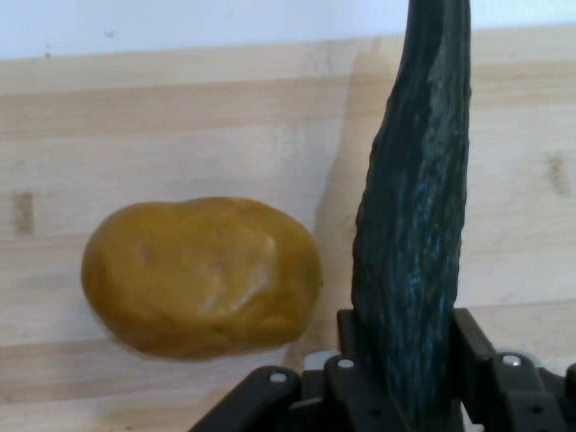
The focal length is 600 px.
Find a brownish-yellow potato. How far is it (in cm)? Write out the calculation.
Location: (216, 275)
Endpoints: (83, 288), (320, 267)
Size in the image = √((320 − 83)² + (288 − 267)²) = 238 px
Actual size ≈ 9.0 cm
Distance = focal length × actual size ÷ size in the image = 600 × 9.0 ÷ 238 = 22.7 cm
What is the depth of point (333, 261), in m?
0.275
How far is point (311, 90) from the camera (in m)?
0.299
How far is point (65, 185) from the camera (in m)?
0.281
